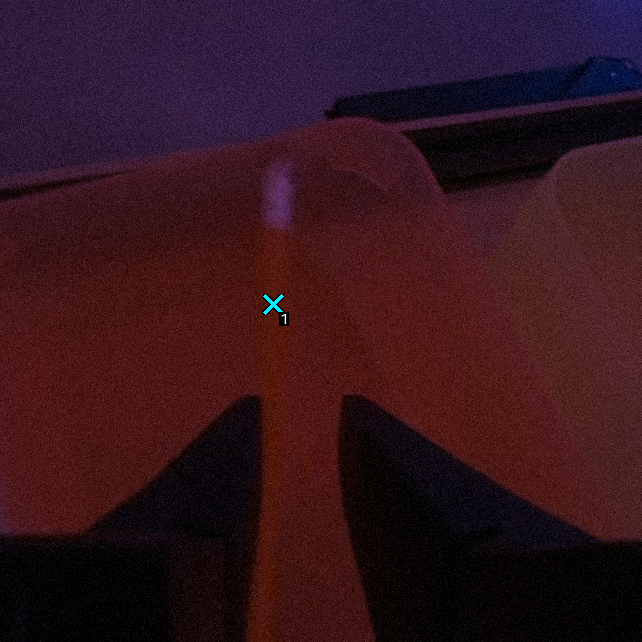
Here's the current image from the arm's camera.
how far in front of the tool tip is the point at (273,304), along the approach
About 0.100 metres
